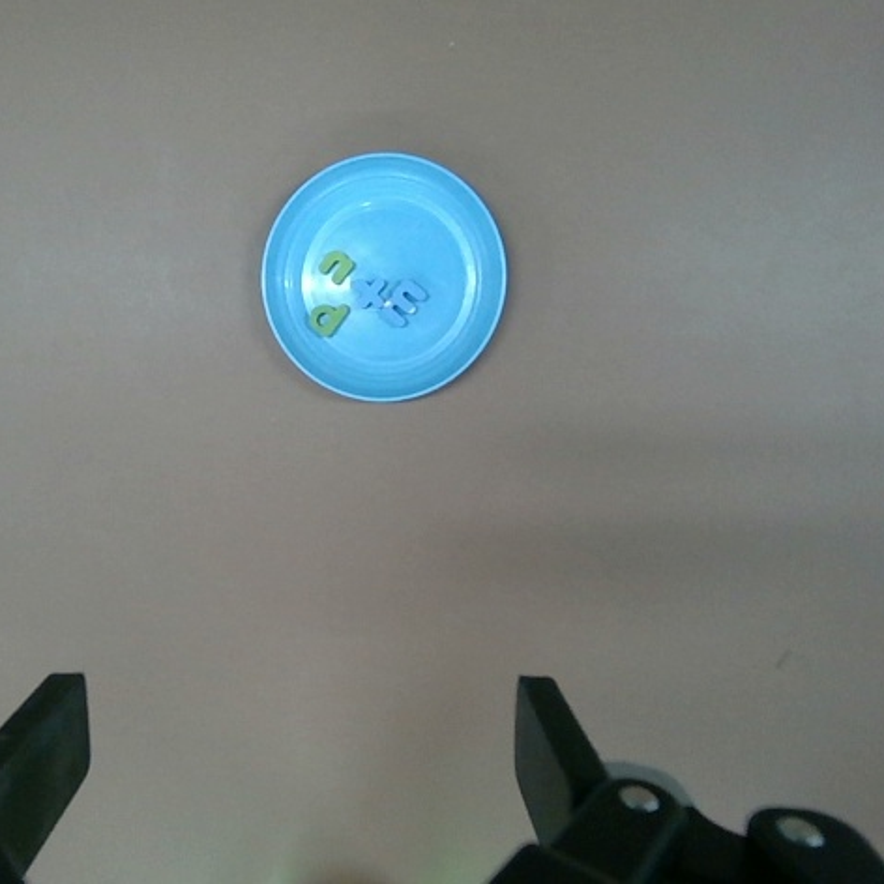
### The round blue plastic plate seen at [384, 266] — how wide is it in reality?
About 20 centimeters across.

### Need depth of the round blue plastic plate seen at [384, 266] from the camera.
I'd estimate 61 centimeters.

